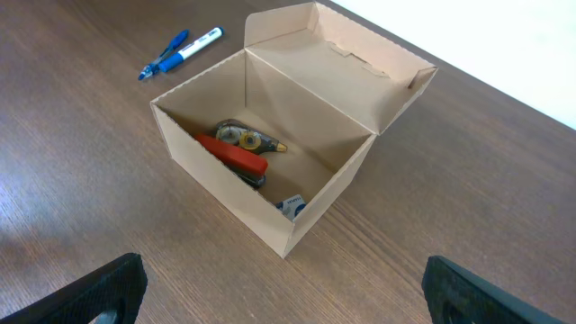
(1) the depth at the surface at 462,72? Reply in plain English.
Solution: Along the camera's viewing axis, the surface at 462,72 is 0.539 metres out.
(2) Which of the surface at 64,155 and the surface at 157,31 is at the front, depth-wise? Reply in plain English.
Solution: Comparing the surface at 64,155 with the surface at 157,31, the nearer to the camera is the surface at 64,155.
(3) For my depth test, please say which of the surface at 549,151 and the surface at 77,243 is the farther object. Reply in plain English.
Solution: For the surface at 549,151 versus the surface at 77,243, the deeper object is the surface at 549,151.
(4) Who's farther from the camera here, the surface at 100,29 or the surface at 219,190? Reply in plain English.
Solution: Of the two, the surface at 100,29 and the surface at 219,190, the farther is the surface at 100,29.
